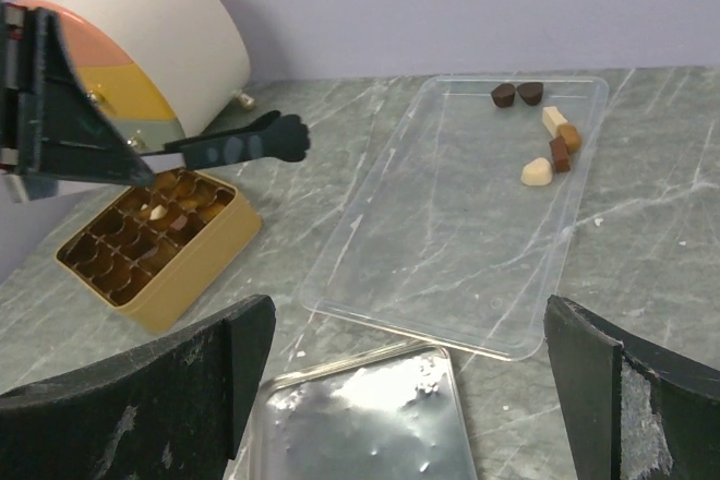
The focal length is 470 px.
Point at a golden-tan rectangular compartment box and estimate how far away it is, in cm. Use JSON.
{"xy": [150, 254], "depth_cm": 53.6}
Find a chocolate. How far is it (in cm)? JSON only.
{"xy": [503, 94], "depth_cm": 59.4}
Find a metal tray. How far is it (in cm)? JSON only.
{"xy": [361, 440], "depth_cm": 39.0}
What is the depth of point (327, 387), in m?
0.427
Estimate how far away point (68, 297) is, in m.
0.599
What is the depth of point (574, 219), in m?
0.470
